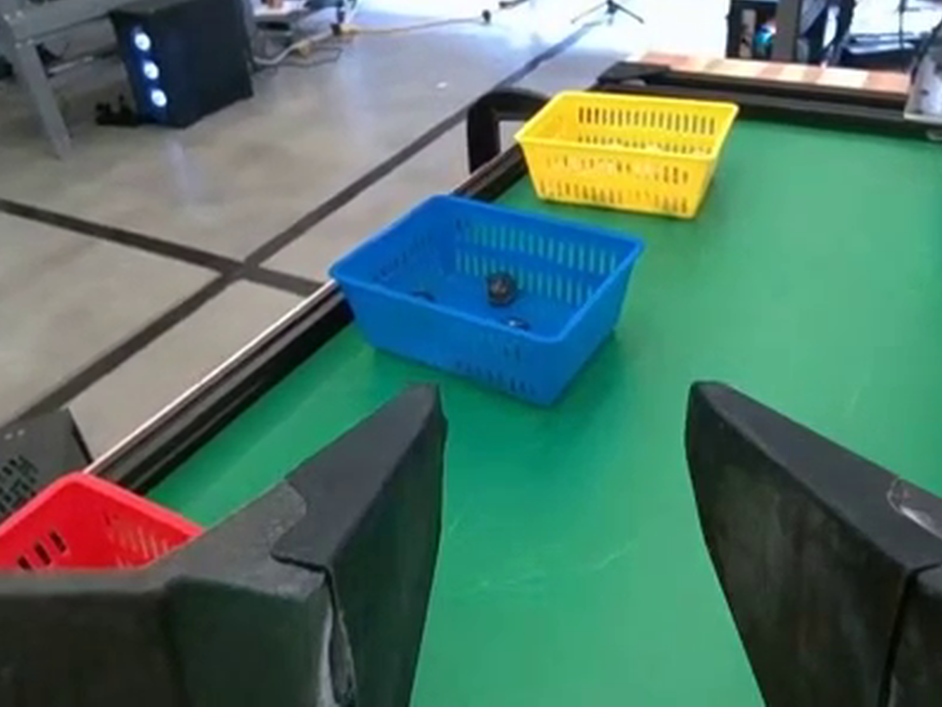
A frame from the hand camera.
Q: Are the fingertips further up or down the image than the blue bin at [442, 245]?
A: Down.
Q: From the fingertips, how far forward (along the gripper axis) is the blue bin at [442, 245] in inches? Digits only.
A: 16.8
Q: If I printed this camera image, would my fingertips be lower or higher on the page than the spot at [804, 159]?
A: Lower.
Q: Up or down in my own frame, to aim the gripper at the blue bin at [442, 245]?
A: down
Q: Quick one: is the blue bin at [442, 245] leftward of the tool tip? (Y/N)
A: Y.
